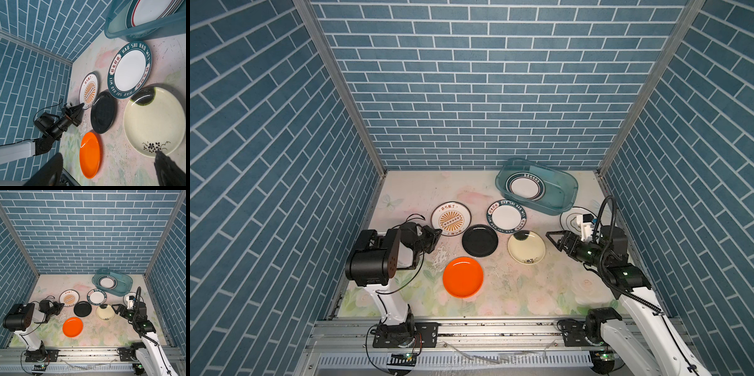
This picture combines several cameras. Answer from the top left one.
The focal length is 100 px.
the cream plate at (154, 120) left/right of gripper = right
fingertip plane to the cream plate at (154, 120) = 0.138 metres
